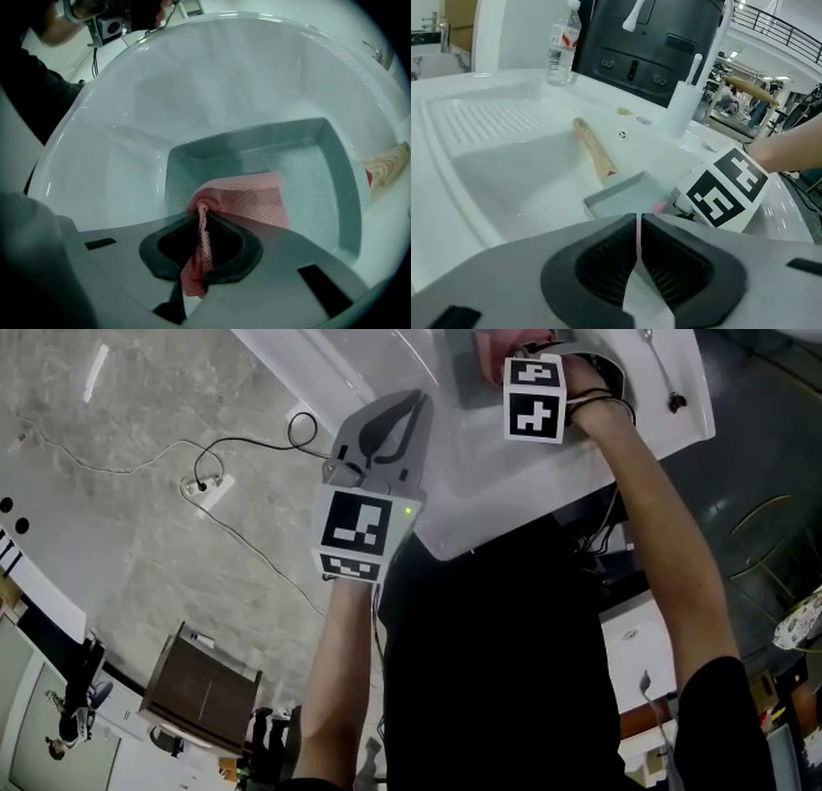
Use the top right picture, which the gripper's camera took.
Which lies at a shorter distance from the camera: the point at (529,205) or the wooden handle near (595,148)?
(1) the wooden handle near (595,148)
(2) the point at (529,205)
2

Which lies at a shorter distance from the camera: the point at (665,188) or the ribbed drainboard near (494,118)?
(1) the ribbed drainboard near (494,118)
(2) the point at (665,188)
1

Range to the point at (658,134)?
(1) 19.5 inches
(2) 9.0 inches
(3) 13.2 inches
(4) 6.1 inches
3

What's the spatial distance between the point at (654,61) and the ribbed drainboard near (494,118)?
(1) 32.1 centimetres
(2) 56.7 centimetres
2

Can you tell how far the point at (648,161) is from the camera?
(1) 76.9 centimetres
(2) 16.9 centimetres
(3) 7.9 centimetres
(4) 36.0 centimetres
4

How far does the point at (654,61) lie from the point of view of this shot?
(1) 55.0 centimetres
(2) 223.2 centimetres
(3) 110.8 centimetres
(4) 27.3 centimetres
1

